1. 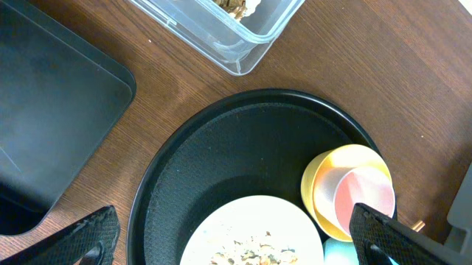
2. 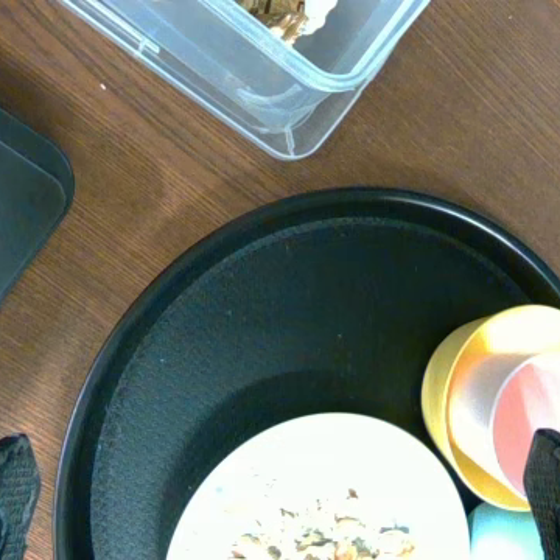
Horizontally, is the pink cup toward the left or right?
right
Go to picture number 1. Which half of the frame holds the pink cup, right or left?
right
